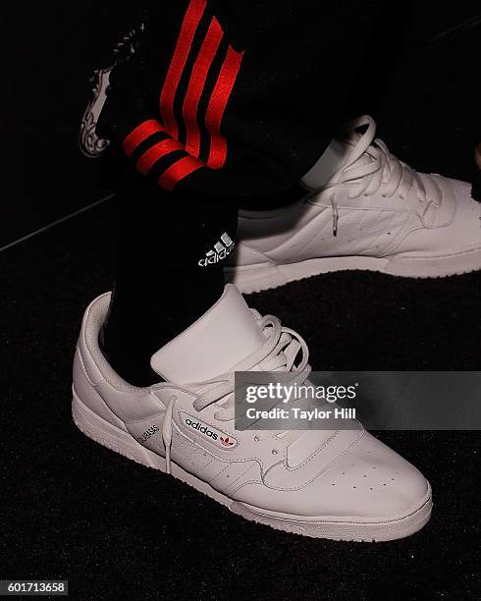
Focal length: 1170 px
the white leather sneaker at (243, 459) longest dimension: 11.0 in
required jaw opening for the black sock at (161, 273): 2.9 in
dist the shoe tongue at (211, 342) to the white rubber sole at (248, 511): 5.3 in
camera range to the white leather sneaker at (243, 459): 33.2 in
